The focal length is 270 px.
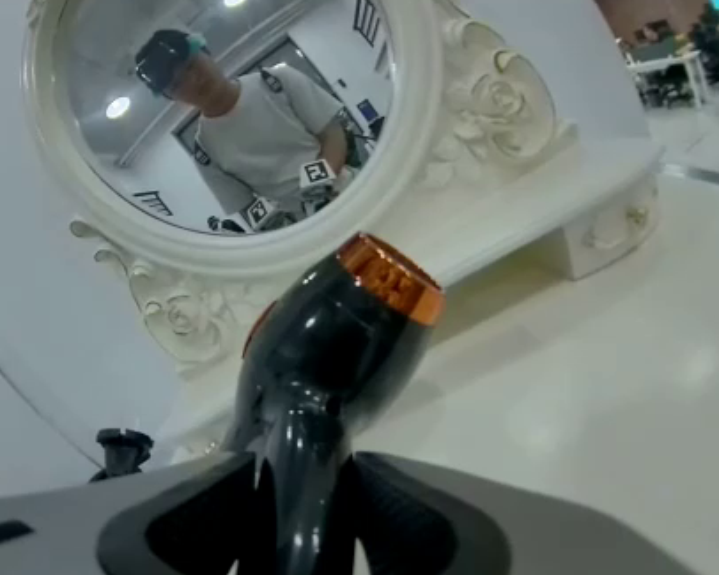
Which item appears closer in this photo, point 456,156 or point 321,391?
point 321,391

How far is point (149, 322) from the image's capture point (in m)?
0.326

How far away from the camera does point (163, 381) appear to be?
403mm

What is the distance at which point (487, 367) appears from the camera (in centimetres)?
23.9

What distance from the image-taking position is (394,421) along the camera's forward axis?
0.799 ft

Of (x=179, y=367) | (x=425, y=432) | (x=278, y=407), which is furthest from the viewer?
(x=179, y=367)

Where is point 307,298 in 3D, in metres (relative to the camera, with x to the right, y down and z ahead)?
(-0.022, 0.004, 0.113)

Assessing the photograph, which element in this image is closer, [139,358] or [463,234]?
[463,234]

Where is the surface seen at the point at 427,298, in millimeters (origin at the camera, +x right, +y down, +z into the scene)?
(30, 4, 119)

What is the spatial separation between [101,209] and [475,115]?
0.489 meters

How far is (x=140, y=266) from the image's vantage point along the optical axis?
294 mm

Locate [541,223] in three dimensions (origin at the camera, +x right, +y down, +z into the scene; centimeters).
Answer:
(16.0, -5.8, 22.0)

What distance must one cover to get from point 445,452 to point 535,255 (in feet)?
0.823

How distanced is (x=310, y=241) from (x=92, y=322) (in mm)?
465

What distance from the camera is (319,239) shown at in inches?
12.26

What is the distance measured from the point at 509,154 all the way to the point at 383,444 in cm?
35.5

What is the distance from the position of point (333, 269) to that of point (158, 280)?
333 millimetres

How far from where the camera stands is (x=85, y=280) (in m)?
0.326

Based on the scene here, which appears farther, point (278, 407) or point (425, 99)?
point (425, 99)

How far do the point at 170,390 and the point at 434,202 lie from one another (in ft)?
1.807

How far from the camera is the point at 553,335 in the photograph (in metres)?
0.224

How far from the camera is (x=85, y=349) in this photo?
0.369 metres

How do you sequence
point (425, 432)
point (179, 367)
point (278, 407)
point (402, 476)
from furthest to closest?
point (179, 367), point (425, 432), point (278, 407), point (402, 476)
